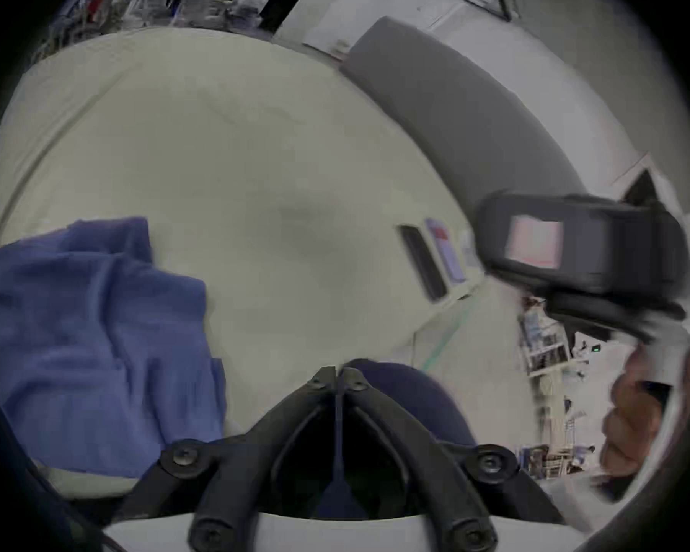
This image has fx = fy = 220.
Relative to the camera, the spot at pixel (212, 237) sits at a depth of 18 cm.
The camera sees the spot at pixel (307, 154) at a depth of 33 cm.
The scene depth at the spot at pixel (494, 148) is 61 cm.
Comparing the spot at pixel (255, 93) with the spot at pixel (415, 115), the object at greater depth is the spot at pixel (415, 115).
From the viewpoint of this photo, the spot at pixel (402, 93) is 77 cm away.
